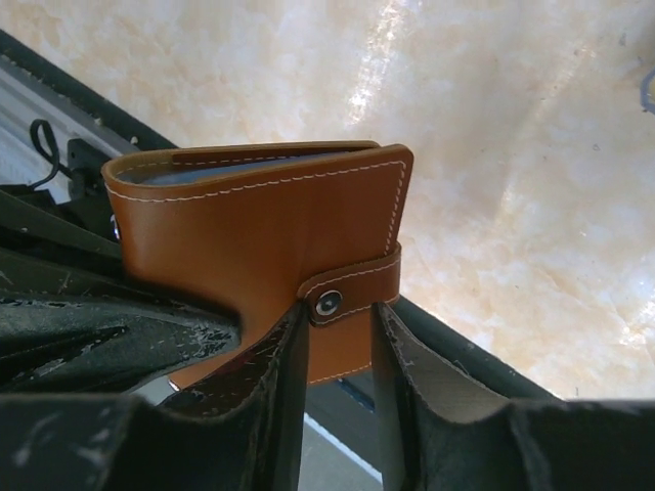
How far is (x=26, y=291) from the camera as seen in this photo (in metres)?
0.101

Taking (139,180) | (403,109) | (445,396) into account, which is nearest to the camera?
(445,396)

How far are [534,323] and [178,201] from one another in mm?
216

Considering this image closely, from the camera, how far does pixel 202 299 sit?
131mm

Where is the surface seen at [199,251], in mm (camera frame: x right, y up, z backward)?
(-33, -1, -118)

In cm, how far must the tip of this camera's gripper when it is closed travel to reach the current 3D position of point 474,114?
13.8

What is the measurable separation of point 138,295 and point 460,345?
8.55 inches

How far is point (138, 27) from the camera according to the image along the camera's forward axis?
33.6cm

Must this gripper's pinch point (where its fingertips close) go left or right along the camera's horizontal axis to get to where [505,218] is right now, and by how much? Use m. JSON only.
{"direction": "right", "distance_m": 0.092}

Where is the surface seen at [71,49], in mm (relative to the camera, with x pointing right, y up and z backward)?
(-219, 168, -389)

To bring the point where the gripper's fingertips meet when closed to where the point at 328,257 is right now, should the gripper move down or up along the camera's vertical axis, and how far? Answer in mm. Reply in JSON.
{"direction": "up", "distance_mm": 18}

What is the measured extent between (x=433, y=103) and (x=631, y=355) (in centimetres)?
17.0

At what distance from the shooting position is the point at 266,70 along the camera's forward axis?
28.7 cm

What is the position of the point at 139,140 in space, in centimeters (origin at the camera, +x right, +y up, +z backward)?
(-16.1, 9.0, -39.1)

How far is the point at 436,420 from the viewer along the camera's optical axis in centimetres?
5.1

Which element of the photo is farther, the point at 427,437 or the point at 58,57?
the point at 58,57

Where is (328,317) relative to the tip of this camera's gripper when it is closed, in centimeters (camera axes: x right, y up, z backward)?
(-0.5, -0.2, 0.3)

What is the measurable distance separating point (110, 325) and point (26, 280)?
0.025 metres

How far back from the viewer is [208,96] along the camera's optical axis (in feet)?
1.057

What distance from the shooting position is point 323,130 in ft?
0.915

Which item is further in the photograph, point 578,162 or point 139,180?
point 578,162

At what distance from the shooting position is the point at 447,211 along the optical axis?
252 mm

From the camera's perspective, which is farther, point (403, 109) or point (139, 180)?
point (403, 109)

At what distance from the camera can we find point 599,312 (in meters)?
0.225

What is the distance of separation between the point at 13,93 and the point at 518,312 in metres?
0.513

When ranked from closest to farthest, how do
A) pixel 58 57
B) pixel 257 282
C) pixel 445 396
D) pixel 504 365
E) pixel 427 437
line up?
pixel 427 437 < pixel 445 396 < pixel 257 282 < pixel 504 365 < pixel 58 57

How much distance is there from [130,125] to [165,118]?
5.3cm
